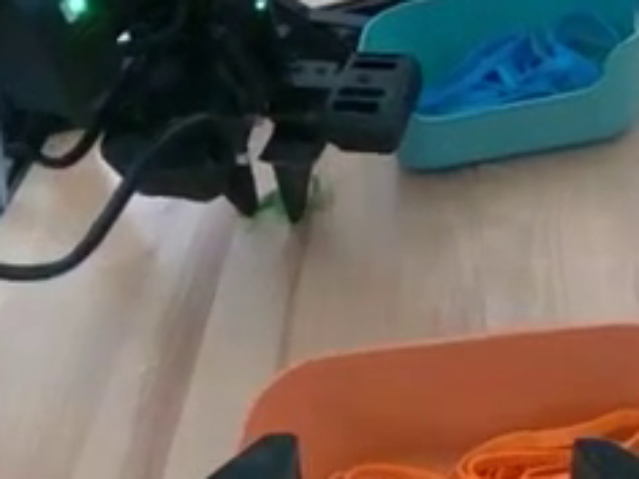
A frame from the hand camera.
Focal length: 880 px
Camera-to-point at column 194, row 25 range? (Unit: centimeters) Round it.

The point at column 194, row 25 sits about 39 cm away.

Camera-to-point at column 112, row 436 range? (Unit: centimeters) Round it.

The point at column 112, row 436 sits about 40 cm away.

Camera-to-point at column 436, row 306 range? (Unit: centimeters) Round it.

The point at column 436, row 306 sits about 41 cm away.

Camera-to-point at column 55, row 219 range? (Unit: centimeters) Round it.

The point at column 55, row 219 sits about 58 cm away.

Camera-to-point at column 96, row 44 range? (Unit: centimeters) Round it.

The point at column 96, row 44 sits about 36 cm away.

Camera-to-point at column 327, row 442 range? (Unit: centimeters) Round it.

The point at column 327, row 442 sits about 32 cm away.

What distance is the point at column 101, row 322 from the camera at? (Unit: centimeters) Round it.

Maybe 47 cm.

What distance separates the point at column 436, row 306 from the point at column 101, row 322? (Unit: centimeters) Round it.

Looks like 18 cm.

